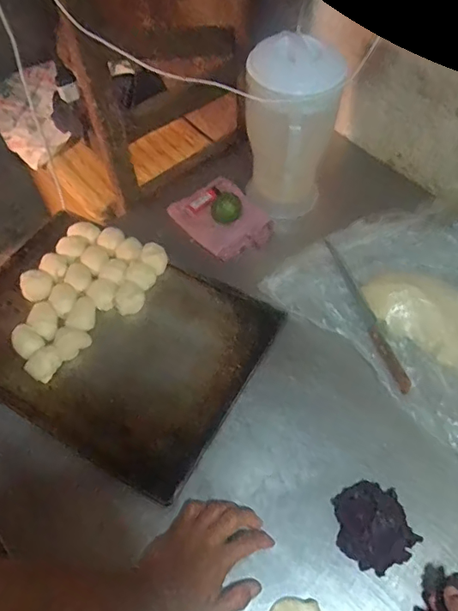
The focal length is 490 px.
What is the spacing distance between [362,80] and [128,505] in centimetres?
80.7

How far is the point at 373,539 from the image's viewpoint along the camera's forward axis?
0.588m

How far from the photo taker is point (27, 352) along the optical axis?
2.323 ft

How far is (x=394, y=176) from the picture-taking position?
3.271ft

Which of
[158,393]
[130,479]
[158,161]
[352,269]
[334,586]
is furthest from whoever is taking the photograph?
[158,161]

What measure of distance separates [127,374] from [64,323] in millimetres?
126

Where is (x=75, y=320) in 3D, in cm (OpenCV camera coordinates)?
(-23.3, 2.3, 74.3)

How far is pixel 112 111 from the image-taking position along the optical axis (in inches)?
31.58

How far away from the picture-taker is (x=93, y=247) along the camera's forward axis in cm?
81.8

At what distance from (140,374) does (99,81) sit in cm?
45.2

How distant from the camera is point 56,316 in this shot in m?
0.744

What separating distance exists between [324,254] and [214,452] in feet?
1.213

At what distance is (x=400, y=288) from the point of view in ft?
2.462

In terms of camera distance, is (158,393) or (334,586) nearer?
(334,586)

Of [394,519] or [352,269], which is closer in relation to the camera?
[394,519]

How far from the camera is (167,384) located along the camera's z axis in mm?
710

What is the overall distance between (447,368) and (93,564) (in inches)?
20.68

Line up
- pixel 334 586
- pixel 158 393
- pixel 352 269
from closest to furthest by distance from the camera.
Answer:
pixel 334 586
pixel 158 393
pixel 352 269

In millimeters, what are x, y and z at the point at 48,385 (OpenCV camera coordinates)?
(-259, 115, 700)

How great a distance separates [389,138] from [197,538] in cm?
76.8

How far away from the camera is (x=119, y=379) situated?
71.3cm

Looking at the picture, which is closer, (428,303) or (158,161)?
(428,303)

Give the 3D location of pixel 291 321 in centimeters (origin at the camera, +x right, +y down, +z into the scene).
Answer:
(9.5, 2.4, 74.5)
